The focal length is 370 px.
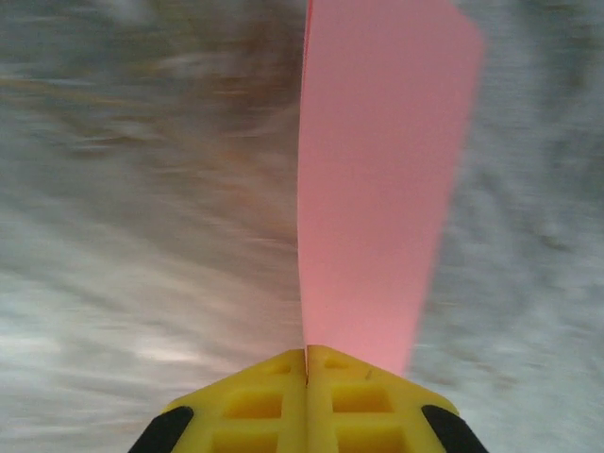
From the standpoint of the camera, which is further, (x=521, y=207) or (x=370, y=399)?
(x=521, y=207)

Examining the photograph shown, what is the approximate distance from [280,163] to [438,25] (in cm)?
7.9

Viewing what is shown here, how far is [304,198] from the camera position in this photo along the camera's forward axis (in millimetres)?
127

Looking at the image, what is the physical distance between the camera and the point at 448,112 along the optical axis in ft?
0.469

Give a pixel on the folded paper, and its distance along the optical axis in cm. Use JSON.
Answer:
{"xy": [377, 179], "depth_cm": 13.6}

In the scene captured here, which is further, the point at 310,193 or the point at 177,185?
the point at 310,193

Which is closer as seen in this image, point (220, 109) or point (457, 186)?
point (220, 109)

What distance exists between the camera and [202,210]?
0.111 meters

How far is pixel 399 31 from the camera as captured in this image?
0.127 metres

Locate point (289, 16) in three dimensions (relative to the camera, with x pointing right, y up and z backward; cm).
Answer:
(-0.4, 6.3, -11.0)

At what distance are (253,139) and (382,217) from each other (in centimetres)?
5.8

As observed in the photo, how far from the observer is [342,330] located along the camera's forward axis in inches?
5.68

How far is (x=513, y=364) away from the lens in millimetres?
196

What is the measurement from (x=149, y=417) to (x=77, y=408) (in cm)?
2.1

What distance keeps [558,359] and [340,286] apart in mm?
164

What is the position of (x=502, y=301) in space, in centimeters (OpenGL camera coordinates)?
(9.8, -3.7, -18.1)

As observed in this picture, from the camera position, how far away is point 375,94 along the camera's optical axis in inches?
5.07

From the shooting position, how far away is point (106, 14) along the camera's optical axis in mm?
91
